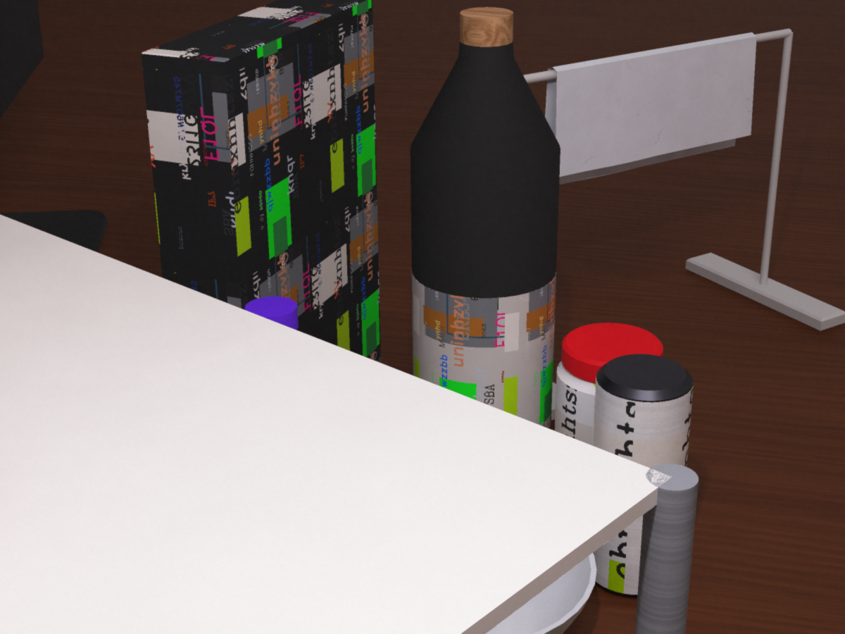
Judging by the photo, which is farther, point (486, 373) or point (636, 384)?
point (486, 373)

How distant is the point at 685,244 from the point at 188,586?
3.103 ft

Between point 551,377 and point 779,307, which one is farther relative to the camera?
point 779,307

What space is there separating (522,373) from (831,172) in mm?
791

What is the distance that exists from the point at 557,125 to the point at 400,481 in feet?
1.830

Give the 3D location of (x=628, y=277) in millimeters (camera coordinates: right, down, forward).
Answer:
(184, -36, 1217)

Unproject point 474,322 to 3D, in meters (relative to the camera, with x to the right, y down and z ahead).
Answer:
(0.031, 0.004, 0.796)

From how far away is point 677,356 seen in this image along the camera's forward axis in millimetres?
1068

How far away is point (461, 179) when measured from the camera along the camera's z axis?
2.499 ft

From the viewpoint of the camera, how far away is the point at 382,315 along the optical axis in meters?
1.144

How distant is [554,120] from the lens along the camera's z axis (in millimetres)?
991

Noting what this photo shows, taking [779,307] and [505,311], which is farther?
[779,307]

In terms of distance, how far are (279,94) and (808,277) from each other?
0.576m

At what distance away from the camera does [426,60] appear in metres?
1.956

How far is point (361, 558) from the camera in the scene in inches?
16.65

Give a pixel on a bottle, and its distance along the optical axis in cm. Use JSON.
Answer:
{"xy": [486, 229], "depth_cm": 77.1}

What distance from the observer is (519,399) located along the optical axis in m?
0.822

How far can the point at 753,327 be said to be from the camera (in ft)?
3.662
